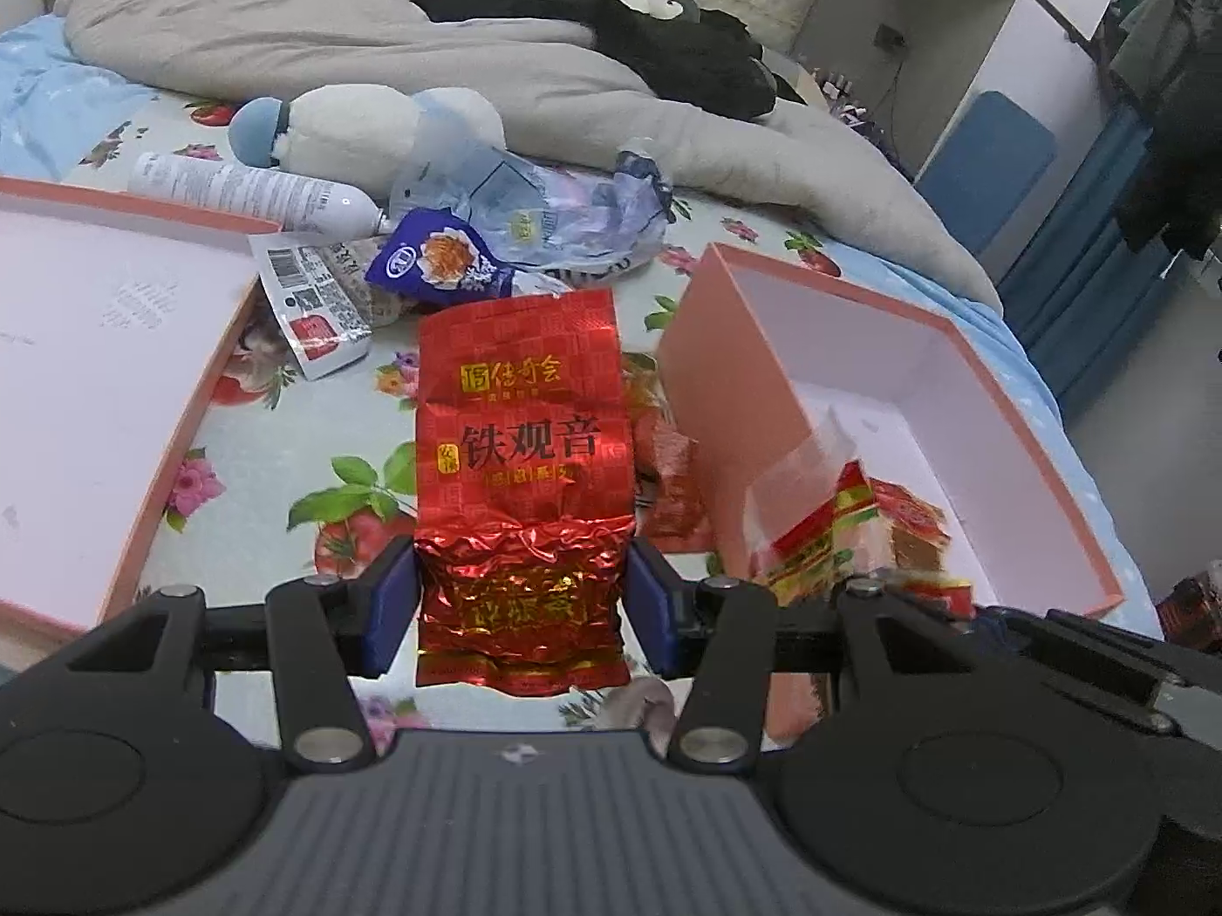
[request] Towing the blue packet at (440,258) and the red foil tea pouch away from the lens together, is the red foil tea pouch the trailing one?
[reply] Yes.
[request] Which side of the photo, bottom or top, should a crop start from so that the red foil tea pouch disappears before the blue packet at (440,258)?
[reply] Bottom.
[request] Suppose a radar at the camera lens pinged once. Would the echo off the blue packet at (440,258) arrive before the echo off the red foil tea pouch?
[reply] No.
